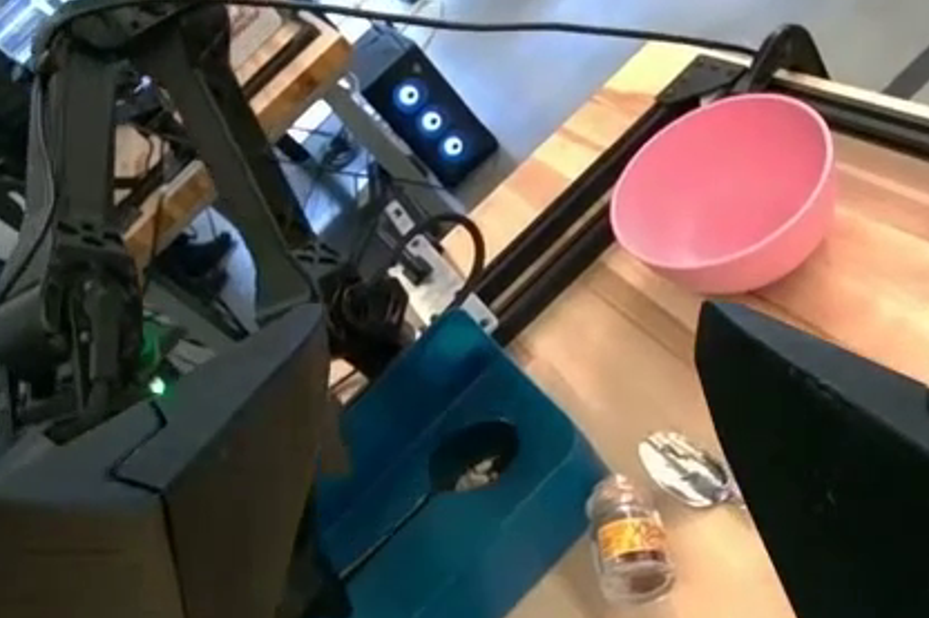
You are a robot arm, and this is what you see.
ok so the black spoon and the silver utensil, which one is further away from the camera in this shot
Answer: black spoon
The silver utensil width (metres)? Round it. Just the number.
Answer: 0.03
